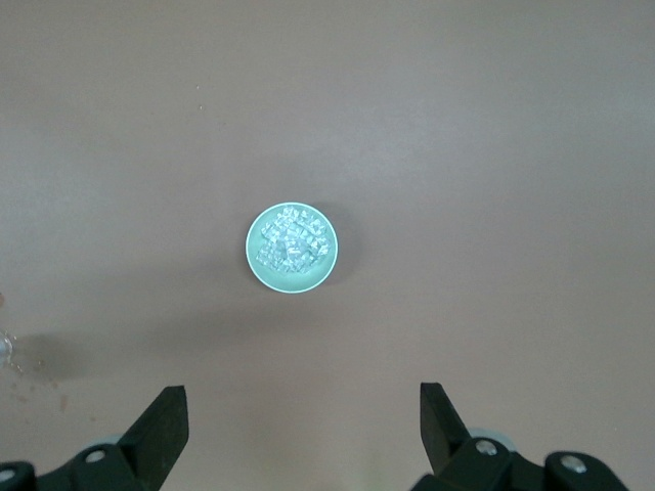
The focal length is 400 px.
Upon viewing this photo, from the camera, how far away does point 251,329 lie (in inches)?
25.61

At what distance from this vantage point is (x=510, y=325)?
2.168 ft

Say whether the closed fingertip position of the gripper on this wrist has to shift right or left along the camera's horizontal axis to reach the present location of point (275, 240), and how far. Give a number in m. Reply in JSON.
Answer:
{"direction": "left", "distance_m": 0.072}

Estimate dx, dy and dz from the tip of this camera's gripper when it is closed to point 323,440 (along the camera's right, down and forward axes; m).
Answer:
(0.000, 0.274, 0.516)

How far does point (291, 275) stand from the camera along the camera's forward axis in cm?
61.3

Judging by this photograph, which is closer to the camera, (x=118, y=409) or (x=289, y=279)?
(x=289, y=279)

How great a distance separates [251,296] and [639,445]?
72.9cm

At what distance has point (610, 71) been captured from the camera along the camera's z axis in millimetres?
611

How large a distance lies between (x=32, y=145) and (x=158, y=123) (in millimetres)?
198

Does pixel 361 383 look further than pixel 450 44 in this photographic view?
Yes

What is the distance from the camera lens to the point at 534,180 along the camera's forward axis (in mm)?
631

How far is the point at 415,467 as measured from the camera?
2.270 feet

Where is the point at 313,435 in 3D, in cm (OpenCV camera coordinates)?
(-2.8, 32.4, 67.8)

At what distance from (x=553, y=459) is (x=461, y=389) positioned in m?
0.629

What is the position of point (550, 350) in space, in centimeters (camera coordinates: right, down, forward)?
(37.4, 17.6, 66.8)

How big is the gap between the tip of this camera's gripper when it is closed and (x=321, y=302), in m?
0.485

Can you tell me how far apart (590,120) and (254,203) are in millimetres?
546

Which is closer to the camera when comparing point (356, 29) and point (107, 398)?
point (356, 29)

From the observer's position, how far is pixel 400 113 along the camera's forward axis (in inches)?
24.10

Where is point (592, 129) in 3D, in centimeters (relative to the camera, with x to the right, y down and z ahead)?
(41.6, -18.7, 62.2)

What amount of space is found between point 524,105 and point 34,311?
0.851 metres

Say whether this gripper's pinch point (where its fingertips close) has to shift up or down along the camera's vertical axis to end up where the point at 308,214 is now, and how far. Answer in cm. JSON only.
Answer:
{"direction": "up", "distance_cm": 10.9}

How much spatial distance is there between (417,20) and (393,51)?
5.7 centimetres

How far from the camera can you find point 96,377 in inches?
25.78

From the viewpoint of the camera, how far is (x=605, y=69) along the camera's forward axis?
0.611 m
